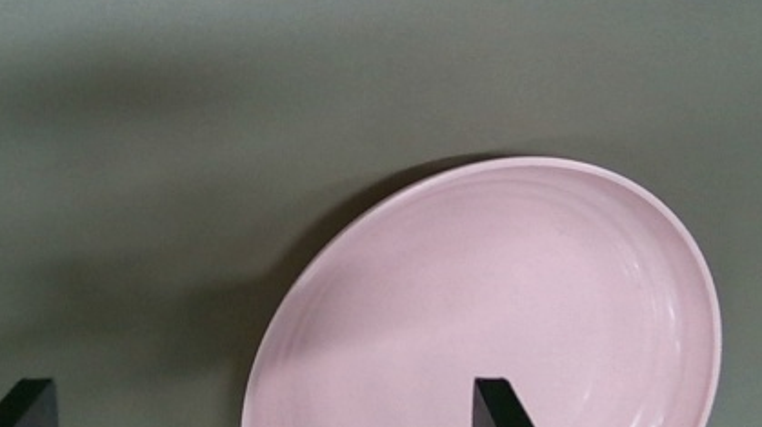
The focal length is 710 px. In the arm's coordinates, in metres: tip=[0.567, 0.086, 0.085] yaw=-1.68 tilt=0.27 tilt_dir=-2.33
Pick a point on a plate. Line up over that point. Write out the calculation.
Plate: pixel (537, 273)
Going straight down, the gripper lands at: (226, 241)
Gap right in the picture ≈ 0.123 m
Gap up in the picture ≈ -0.027 m
Picture right, in the arm's axes = (cos(yaw), sin(yaw)) = (cos(-1.68), sin(-1.68)) = (-0.109, -0.994)
Picture up, in the arm's axes = (-sin(yaw), cos(yaw)) = (0.994, -0.109)
Move = gap right * picture right + gap up * picture up = 0.123 * (-0.109, -0.994) + (-0.027) * (0.994, -0.109) = (-0.040, -0.119) m
Goal = tip + move = (0.567, 0.086) + (-0.040, -0.119) = (0.527, -0.033) m
Length of the move = sqrt((-0.040)^2 + (-0.119)^2) = 0.126 m
Lined up before the move (within 0.02 m)? 0.126 >= 0.02, so no
